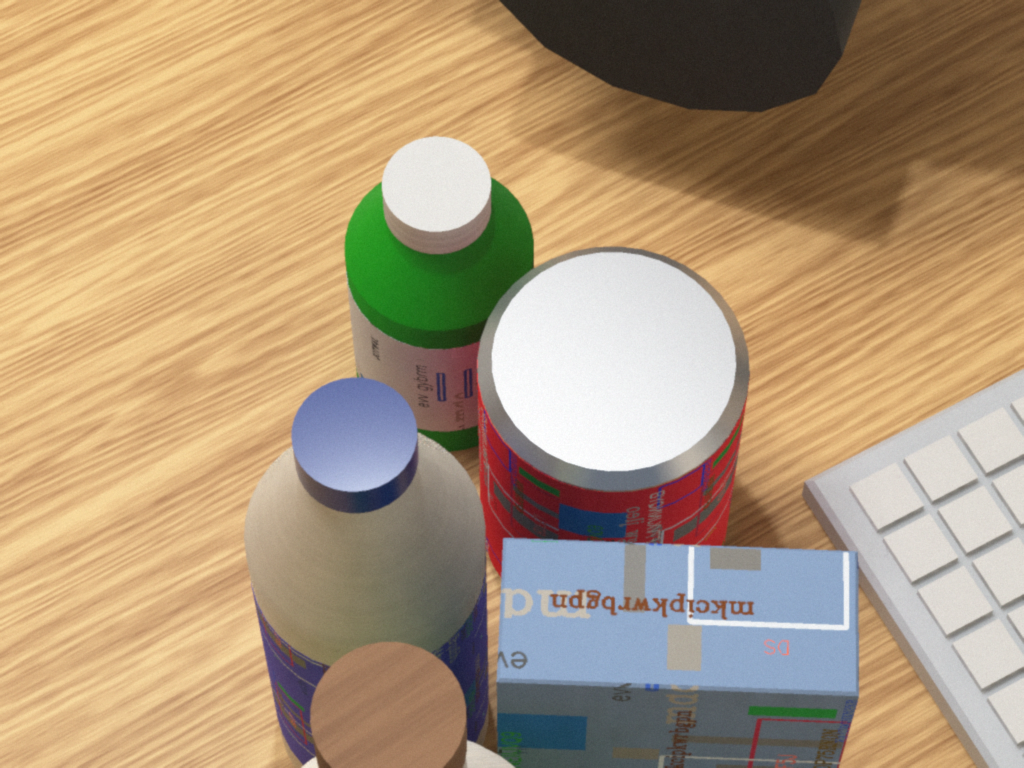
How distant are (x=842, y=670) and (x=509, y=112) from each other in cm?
31.8

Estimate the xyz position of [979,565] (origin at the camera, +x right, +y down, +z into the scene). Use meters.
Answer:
(0.137, 0.053, 0.925)

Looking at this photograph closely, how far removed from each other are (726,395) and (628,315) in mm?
35

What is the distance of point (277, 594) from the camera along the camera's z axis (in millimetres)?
790

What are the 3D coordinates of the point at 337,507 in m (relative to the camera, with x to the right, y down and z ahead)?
(-0.042, 0.030, 0.753)

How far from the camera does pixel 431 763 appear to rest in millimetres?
600

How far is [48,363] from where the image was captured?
38.31 inches

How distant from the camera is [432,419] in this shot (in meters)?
0.939

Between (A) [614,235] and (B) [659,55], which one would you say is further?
(A) [614,235]

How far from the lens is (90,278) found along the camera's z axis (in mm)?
986

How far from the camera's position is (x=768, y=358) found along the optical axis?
38.34 inches

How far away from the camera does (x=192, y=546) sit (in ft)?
3.105

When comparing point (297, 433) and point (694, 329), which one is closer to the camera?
point (297, 433)

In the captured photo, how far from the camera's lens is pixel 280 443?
961mm

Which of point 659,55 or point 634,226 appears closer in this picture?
point 659,55

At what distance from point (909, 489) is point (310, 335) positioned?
7.52 inches

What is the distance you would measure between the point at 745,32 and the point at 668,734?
228mm
